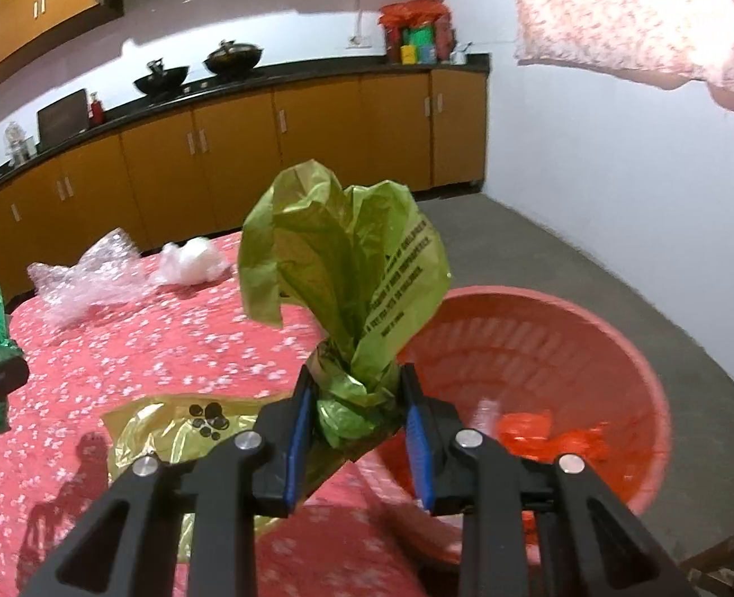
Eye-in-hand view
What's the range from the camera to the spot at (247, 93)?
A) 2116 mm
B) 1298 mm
B
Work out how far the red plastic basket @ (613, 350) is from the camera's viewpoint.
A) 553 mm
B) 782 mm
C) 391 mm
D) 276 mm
D
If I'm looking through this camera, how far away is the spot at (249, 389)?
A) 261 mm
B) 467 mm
A
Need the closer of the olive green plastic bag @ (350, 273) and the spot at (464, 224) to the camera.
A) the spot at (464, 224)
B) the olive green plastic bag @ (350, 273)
B
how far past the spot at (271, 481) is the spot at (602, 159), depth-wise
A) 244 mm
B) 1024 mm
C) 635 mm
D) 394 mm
B
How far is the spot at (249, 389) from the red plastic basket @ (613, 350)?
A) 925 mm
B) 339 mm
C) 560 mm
B
